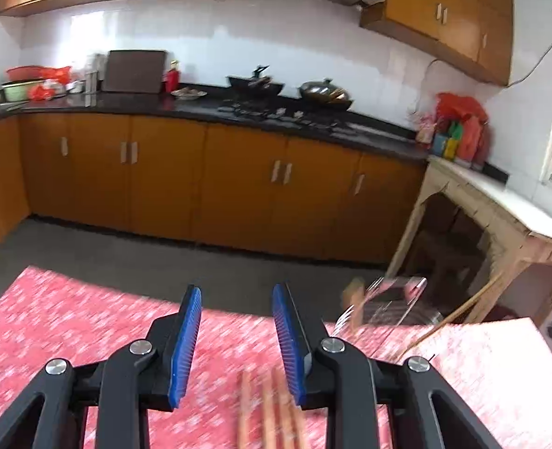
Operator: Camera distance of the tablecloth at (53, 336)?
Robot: roughly 0.28 m
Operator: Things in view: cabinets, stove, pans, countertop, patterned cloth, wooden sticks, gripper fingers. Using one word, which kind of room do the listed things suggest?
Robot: Kitchen
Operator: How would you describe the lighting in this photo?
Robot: Bright, with glare on the wall
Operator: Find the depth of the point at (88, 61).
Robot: roughly 1.35 m
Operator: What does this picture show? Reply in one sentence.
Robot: A two-fingered black and blue gripper is held over a pink and white patterned cloth with wooden sticks on it, with brown cabinets and a dark counter holding pans in the background.
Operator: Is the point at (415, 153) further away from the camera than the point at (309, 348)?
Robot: yes
